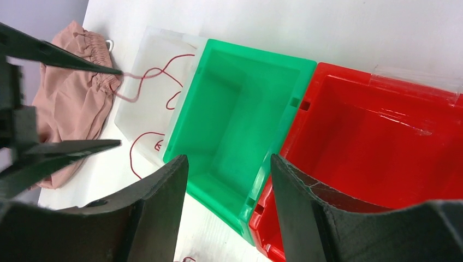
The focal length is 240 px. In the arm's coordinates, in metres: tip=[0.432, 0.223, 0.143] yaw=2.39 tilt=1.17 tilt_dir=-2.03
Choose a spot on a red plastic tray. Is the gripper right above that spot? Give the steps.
Red plastic tray: at (375, 137)
Going straight down, the gripper lands at: (265, 162)
Error right in the picture: about 0.078 m
Error up in the picture: about 0.024 m
Picture right, in the arm's axes = (cos(yaw), sin(yaw)) = (cos(2.39), sin(2.39)) = (-0.731, 0.683)
Picture up, in the arm's axes = (-sin(yaw), cos(yaw)) = (-0.683, -0.731)
Move = error right * picture right + error up * picture up = 0.078 * (-0.731, 0.683) + 0.024 * (-0.683, -0.731) = (-0.073, 0.036) m
Target = tip + move = (0.432, 0.223) + (-0.073, 0.036) = (0.359, 0.259) m
Distance to move = sqrt((-0.073)^2 + 0.036^2) = 0.081 m
Lined up (within 0.02 m)? 0.081 >= 0.02, so no
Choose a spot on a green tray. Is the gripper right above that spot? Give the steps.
Green tray: at (249, 84)
Going straight down, the gripper lands at: (265, 162)
Error right in the picture: about -0.050 m
Error up in the picture: about 0.103 m
Picture right, in the arm's axes = (cos(yaw), sin(yaw)) = (cos(2.39), sin(2.39)) = (-0.731, 0.683)
Picture up, in the arm's axes = (-sin(yaw), cos(yaw)) = (-0.683, -0.731)
Move = error right * picture right + error up * picture up = -0.050 * (-0.731, 0.683) + 0.103 * (-0.683, -0.731) = (-0.034, -0.109) m
Target = tip + move = (0.432, 0.223) + (-0.034, -0.109) = (0.398, 0.114) m
Distance to move = sqrt((-0.034)^2 + (-0.109)^2) = 0.114 m
Lined up (within 0.02 m)? 0.114 >= 0.02, so no
